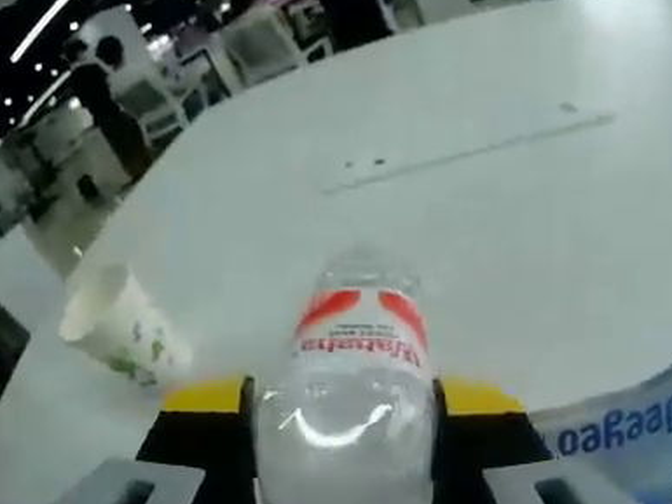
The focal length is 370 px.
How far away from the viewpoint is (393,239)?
0.26 meters

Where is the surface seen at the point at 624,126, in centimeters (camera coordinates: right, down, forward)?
(24.9, -10.2, 23.5)

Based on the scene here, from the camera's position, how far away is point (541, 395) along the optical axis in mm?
142

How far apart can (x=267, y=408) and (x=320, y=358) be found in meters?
0.02

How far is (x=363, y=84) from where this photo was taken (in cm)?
54.5

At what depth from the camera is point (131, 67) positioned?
207.3 centimetres

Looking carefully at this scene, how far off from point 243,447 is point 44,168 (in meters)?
5.40

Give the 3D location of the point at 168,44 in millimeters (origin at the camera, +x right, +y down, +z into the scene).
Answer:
(-1535, -1838, 2712)

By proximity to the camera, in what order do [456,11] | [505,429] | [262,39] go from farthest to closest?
[456,11], [262,39], [505,429]

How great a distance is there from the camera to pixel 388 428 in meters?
0.08

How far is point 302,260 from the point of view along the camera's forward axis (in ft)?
0.93

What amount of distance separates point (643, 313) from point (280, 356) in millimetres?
210

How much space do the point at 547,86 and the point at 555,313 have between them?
29.2 cm

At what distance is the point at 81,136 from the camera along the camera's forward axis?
3.79 metres

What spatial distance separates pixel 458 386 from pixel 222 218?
344mm

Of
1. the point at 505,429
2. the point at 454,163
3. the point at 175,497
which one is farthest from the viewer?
the point at 454,163

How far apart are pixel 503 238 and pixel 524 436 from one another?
6.61 inches

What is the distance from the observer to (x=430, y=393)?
89 mm

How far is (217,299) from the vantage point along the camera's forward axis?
0.29m

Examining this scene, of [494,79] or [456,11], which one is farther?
[456,11]

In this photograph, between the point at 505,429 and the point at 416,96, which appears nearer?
the point at 505,429

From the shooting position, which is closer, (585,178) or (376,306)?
(376,306)

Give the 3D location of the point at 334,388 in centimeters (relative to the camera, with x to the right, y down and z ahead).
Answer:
(0.0, 3.3, 8.4)
